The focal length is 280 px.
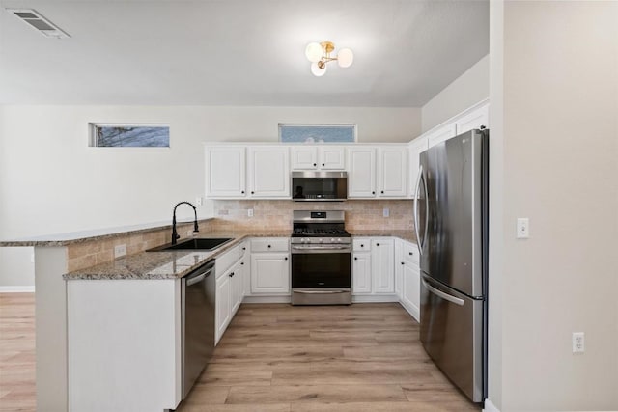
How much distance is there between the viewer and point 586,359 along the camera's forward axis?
1666 millimetres

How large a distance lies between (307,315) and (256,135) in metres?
2.64

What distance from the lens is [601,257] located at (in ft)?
5.41

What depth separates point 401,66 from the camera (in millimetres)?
2973

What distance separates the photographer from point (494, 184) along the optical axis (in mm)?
1702

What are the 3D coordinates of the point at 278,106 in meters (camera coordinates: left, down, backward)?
(0.45, -1.48, -4.25)

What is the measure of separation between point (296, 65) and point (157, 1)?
4.31 feet

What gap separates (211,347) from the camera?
7.34ft

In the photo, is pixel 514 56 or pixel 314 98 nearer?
pixel 514 56

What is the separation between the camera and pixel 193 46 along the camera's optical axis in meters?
2.60

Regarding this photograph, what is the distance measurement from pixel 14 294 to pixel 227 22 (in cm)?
473

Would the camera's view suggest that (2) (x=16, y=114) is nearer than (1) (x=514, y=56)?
No

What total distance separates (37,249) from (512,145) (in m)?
2.75

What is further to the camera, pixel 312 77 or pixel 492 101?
pixel 312 77

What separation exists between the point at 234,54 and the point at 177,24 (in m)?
0.56

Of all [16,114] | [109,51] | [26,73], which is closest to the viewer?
[109,51]

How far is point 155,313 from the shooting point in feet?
5.37

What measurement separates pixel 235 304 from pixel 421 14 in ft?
10.3

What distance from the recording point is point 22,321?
3.08 meters

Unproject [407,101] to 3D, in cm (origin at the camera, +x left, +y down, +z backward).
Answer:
(-142, -150, -409)

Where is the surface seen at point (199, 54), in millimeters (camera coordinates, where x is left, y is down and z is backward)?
(1052, -1455, -2734)

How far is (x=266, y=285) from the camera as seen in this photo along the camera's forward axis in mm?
3656

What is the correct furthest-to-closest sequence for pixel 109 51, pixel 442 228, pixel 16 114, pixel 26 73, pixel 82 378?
1. pixel 16 114
2. pixel 26 73
3. pixel 109 51
4. pixel 442 228
5. pixel 82 378
